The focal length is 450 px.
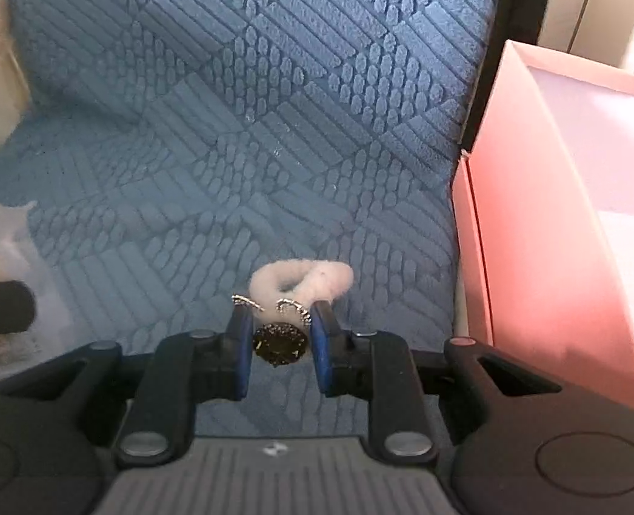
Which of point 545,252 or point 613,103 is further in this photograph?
point 613,103

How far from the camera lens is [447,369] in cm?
8.9

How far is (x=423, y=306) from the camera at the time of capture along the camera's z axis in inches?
9.55

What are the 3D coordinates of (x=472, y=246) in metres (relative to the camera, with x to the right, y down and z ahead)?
(0.089, -0.005, 0.245)

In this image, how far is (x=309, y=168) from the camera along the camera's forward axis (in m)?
0.296

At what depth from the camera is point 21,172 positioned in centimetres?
27.9

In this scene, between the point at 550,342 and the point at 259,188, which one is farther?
the point at 259,188

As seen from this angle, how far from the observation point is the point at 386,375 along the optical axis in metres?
0.081

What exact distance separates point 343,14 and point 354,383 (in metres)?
0.228

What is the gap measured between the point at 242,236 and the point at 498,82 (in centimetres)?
17.4

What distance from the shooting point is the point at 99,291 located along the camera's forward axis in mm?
231

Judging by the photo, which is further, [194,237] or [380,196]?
[380,196]

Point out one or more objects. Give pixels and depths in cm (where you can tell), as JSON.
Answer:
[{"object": "fluffy white hair tie", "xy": [301, 281]}, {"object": "open pink box", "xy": [574, 208], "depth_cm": 14.2}, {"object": "cushion", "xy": [246, 75], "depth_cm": 28.9}]

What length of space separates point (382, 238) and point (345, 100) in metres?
0.096

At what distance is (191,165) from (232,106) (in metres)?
0.053

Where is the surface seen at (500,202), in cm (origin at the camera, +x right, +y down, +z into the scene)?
(9.5, -2.6, 21.5)

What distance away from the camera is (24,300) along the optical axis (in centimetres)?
13.6

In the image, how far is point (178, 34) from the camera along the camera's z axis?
27.7 cm
